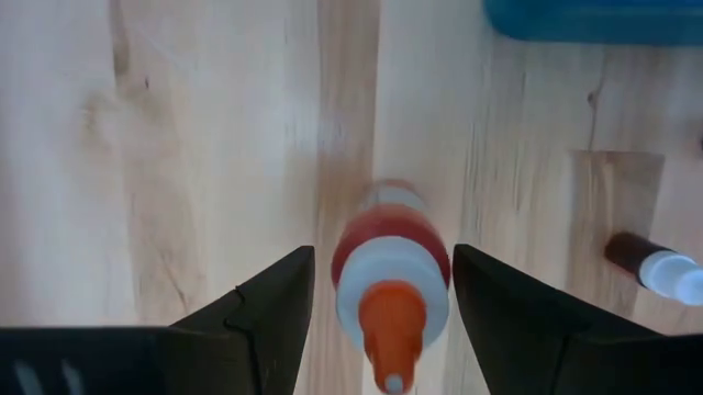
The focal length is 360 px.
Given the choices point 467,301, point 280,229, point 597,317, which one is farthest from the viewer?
point 280,229

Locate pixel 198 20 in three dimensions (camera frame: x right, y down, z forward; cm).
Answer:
(-7.4, -8.6, 16.7)

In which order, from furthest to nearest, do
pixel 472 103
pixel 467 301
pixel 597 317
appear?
1. pixel 472 103
2. pixel 467 301
3. pixel 597 317

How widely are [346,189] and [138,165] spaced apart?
0.11 metres

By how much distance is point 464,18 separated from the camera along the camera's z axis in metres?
0.16

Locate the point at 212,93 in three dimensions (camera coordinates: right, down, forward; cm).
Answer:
(-7.0, -5.3, 17.4)

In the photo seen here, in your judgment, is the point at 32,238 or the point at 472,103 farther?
the point at 32,238

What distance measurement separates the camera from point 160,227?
0.19 m

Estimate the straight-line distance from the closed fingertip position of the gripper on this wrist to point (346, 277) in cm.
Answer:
2.5

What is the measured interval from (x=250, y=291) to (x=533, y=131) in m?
0.14

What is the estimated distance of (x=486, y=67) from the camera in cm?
15.9

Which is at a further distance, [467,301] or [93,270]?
[93,270]

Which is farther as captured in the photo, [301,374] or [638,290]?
[301,374]

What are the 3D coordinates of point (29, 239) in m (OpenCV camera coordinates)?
(-0.184, 0.022, 0.199)

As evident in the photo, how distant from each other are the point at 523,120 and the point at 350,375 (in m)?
0.16

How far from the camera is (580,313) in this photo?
0.210 feet

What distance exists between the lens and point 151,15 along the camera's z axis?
0.17 metres

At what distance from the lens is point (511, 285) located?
0.08m

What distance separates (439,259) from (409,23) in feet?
0.38

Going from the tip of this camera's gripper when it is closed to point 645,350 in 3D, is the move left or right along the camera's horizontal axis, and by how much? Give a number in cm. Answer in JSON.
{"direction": "right", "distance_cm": 2.6}

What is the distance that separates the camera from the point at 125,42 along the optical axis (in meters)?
0.17

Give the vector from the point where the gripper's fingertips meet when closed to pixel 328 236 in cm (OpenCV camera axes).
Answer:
(-2.3, -0.1, 7.3)

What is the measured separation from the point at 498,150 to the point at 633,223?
72 mm

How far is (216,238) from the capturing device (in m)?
0.19

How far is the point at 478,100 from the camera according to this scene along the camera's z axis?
16.2 centimetres

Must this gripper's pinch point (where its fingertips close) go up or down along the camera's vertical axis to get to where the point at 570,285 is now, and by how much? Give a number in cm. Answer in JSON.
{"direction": "down", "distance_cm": 2.3}

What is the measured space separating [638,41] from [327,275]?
0.574 ft
